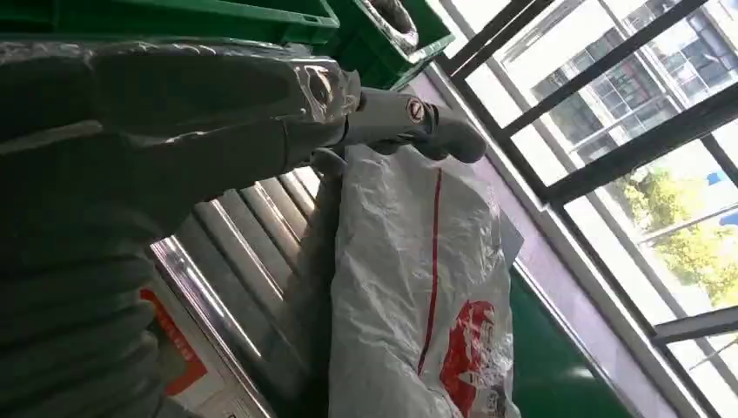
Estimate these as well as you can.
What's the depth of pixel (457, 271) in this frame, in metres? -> ~0.316 m
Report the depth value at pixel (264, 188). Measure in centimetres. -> ~33.6 cm
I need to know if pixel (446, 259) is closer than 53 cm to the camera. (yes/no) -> yes
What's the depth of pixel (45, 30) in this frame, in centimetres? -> ~29.5 cm
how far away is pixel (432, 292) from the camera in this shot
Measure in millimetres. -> ~294 mm
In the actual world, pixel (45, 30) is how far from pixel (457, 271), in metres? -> ~0.383 m
